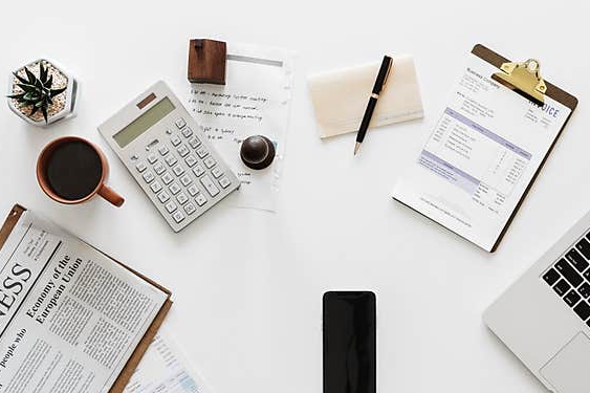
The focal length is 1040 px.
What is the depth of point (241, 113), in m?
1.380
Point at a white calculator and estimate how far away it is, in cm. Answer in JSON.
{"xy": [169, 156], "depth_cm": 136.8}
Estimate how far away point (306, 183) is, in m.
1.384
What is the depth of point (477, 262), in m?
1.386
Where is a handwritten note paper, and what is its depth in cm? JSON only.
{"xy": [248, 116], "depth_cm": 138.0}
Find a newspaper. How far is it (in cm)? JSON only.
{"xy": [37, 349], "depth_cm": 138.1}
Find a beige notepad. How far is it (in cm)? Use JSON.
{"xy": [354, 96], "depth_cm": 137.9}
